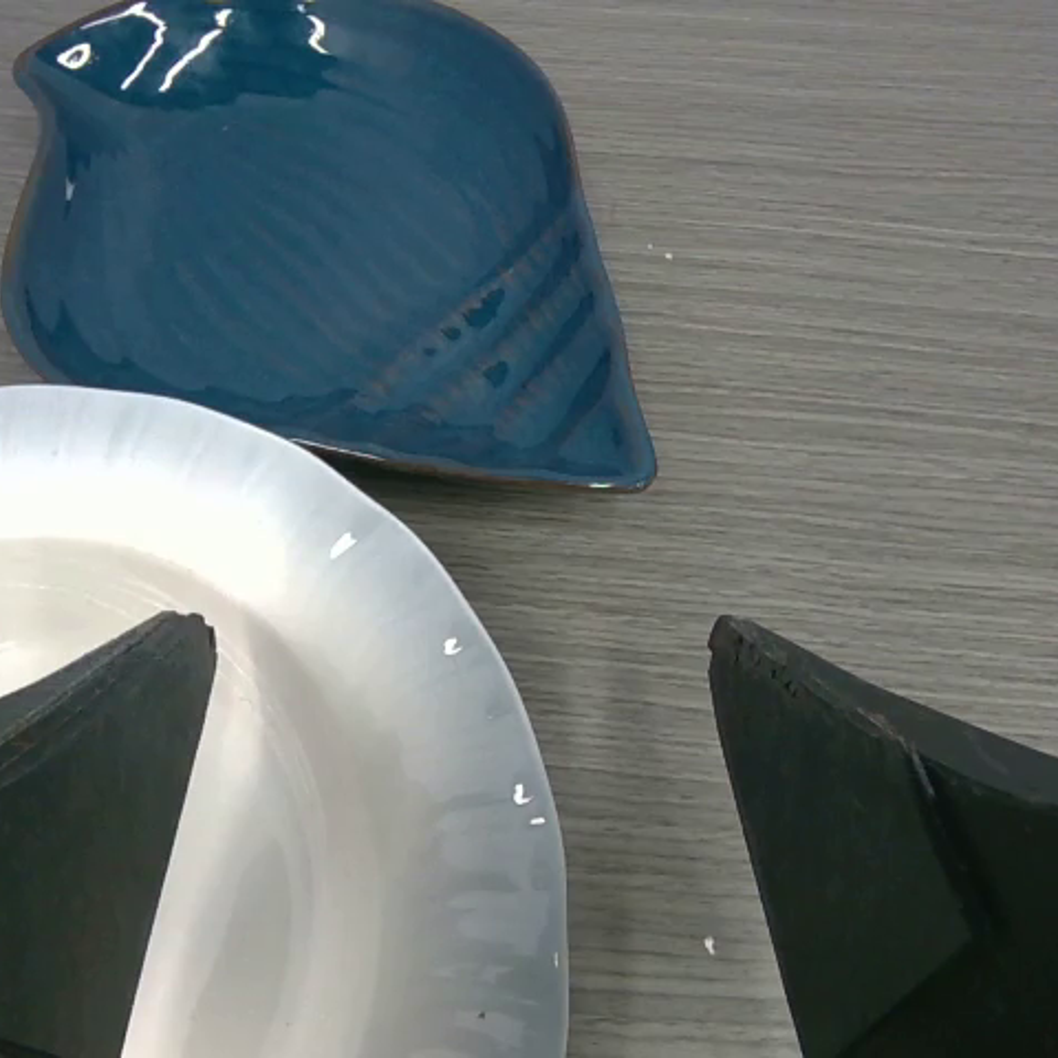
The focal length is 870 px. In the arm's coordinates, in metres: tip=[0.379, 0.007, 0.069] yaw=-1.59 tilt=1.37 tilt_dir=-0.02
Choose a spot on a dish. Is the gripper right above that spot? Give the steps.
Dish: at (325, 241)
Where the gripper would land: (461, 663)
Gap right in the picture: about -0.041 m
Gap up in the picture: about 0.135 m
Picture right, in the arm's axes = (cos(yaw), sin(yaw)) = (cos(-1.59), sin(-1.59)) = (-0.019, -1.000)
Picture up, in the arm's axes = (-sin(yaw), cos(yaw)) = (1.000, -0.019)
Move = gap right * picture right + gap up * picture up = -0.041 * (-0.019, -1.000) + 0.135 * (1.000, -0.019) = (0.136, 0.038) m
Target = tip + move = (0.379, 0.007) + (0.136, 0.038) = (0.515, 0.045) m
Distance to move = sqrt(0.136^2 + 0.038^2) = 0.141 m
Lined up (within 0.02 m)? 0.141 >= 0.02, so no
